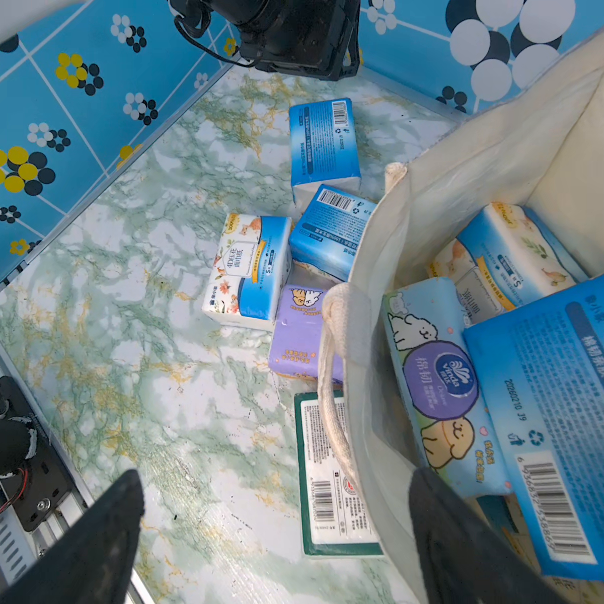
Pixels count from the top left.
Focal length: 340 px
Q1. How far is the puppy-print pack @ [439, 387] from where the fingertips are (cm)?
A1. around 19.2 cm

Q2. Please estimate the fingertips' distance from the blue pack @ [602, 418]. Answer in cm.
A2. around 19.0 cm

